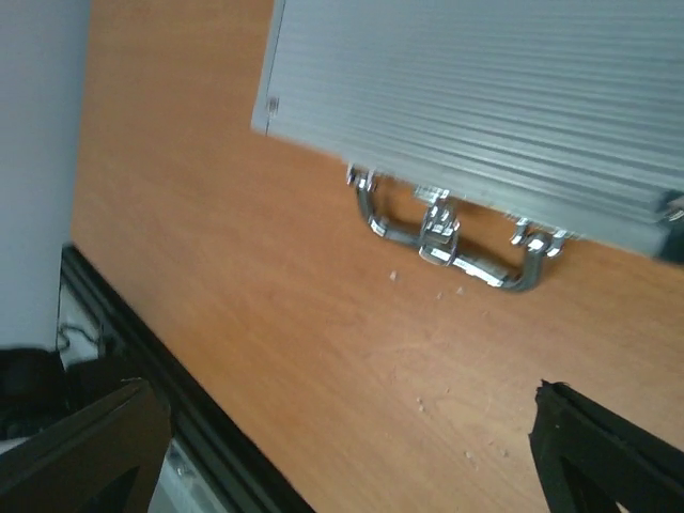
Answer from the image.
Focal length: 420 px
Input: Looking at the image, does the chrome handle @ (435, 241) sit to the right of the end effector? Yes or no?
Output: Yes
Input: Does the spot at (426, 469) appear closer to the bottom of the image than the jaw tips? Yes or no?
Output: Yes
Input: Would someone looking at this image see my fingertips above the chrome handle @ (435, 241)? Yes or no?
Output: No
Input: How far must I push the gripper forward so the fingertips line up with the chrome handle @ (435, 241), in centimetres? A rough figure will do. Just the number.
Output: 12
